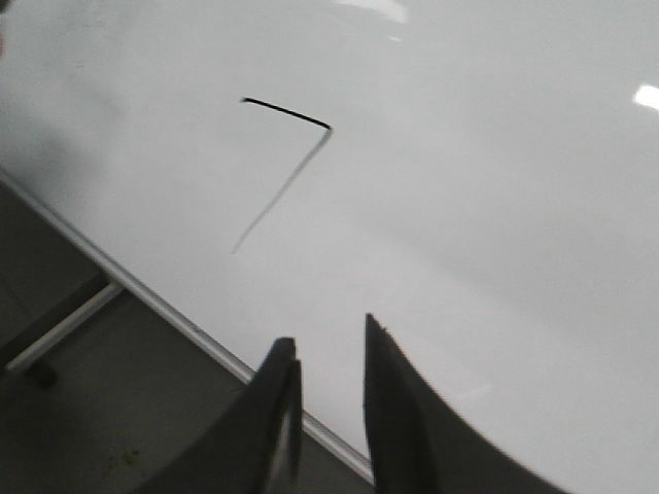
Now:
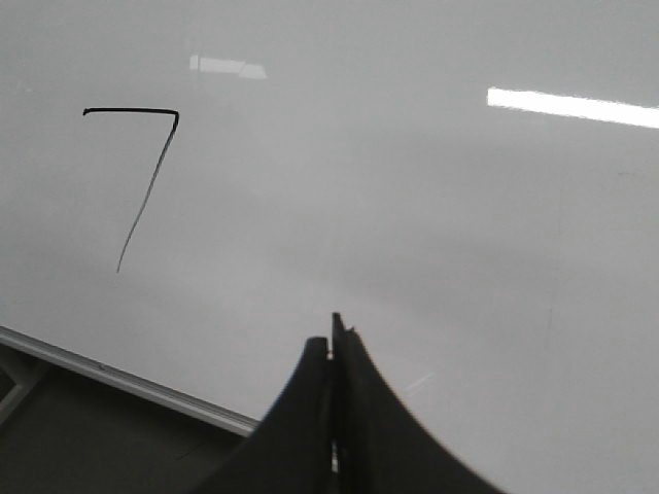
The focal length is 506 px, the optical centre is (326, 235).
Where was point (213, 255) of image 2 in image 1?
[326, 271]
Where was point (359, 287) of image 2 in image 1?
[465, 354]
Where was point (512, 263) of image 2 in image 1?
[640, 393]
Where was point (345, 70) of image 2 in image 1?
[519, 140]
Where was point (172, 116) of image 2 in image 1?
[324, 129]
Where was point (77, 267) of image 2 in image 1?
[199, 236]
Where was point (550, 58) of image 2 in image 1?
out of view
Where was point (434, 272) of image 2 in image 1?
[550, 369]
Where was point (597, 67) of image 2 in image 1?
out of view
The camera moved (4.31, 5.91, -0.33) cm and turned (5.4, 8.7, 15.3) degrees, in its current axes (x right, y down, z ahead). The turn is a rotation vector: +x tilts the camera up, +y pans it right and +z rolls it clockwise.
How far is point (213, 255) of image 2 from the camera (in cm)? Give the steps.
Same point in image 1: (326, 271)
Lens distortion: small
With the camera's turn undone = (326, 271) rotated by (-5.4, -8.7, -15.3) degrees = (265, 329)
Shift in y = 329 - 255 = 74 px
Pixels from centre = 329 - 235 = 94 px
Depth = (focal length · move down - pixels from centre · move ahead) / shift = (506 · 5.91 - 94 · (-0.33)) / 74 = (2990.46 - (-31.02)) / 74 = 3021.48 / 74 = 40.8 cm
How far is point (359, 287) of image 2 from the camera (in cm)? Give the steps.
Same point in image 1: (465, 354)
Lens distortion: small
With the camera's turn undone = (465, 354) rotated by (-5.4, -8.7, -15.3) degrees = (420, 369)
Shift in y = 369 - 287 = 82 px
Pixels from centre = 369 - 235 = 134 px
Depth = (focal length · move down - pixels from centre · move ahead) / shift = (506 · 5.91 - 134 · (-0.33)) / 82 = (2990.46 - (-44.22)) / 82 = 3034.68 / 82 = 37.0 cm
